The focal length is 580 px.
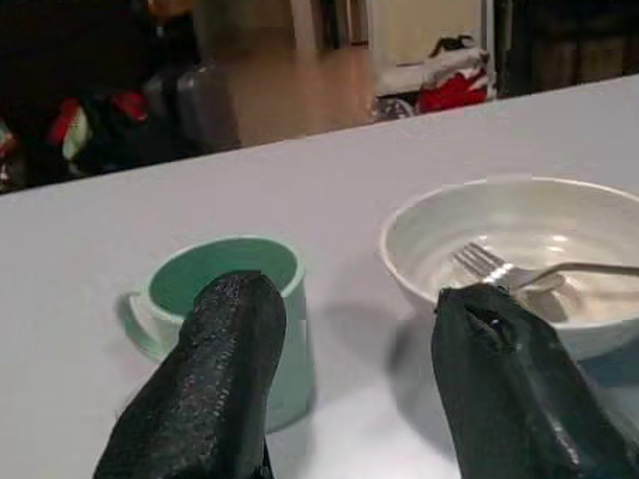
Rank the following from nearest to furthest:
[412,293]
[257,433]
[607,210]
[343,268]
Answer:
1. [257,433]
2. [412,293]
3. [607,210]
4. [343,268]

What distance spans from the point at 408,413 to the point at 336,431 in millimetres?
40

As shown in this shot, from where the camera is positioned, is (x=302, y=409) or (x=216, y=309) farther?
(x=302, y=409)

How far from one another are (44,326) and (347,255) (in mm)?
233

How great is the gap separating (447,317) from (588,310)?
27.6 cm

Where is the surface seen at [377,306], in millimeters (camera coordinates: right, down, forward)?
(39, 46, 387)

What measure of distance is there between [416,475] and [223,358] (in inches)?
9.12

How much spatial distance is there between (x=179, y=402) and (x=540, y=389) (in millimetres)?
42

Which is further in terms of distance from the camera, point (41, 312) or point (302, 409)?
point (41, 312)

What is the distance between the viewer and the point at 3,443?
319mm

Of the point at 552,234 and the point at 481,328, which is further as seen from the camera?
the point at 552,234

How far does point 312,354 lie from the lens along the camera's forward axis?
334 millimetres

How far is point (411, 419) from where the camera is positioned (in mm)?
302

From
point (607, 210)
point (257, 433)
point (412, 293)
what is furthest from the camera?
point (607, 210)

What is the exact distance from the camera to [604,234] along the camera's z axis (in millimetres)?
350

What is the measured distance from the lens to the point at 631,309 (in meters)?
0.31

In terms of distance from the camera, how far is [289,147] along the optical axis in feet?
2.29

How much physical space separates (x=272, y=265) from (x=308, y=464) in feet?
0.35

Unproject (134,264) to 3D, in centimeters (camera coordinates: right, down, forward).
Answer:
(-15.7, 2.2, 48.2)

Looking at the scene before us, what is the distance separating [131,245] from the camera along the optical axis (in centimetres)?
51.3

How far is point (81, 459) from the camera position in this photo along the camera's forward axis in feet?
0.99

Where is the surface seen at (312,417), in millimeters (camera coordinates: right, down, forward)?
(-4, 98, 310)

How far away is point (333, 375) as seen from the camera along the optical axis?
33.7 centimetres
